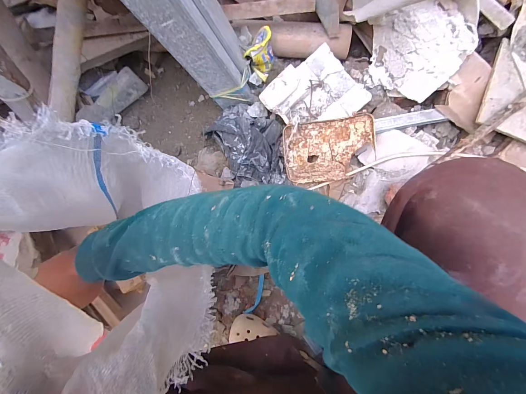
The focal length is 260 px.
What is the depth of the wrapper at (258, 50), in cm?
58.6
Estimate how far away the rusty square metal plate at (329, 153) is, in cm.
58.6
